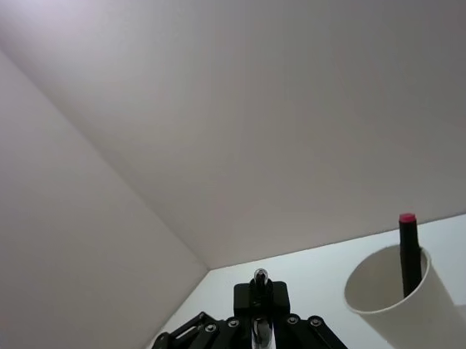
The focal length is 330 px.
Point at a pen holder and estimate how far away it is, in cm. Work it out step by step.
Location: (423, 323)
Opposite edges: (390, 344), (442, 284)
Size in pixels = √((442 - 390)² + (344 - 284)²) = 79 px
Real size ≈ 7.6 cm
Distance = focal length · real size / size in pixels = 330 · 7.6 / 79 = 31.7 cm
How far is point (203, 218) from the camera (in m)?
0.892
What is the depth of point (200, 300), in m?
0.901
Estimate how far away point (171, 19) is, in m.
0.533
